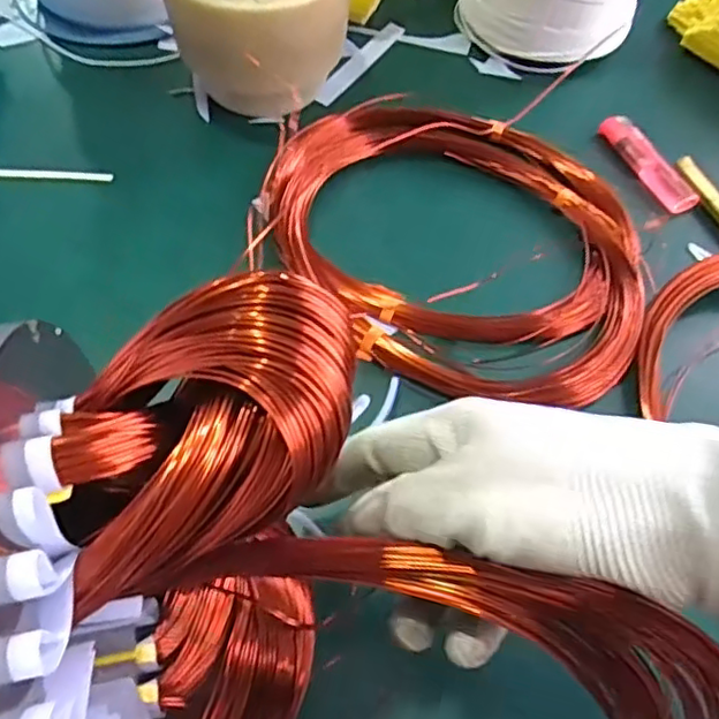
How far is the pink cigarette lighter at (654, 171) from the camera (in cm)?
43.7
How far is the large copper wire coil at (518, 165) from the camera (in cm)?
39.5
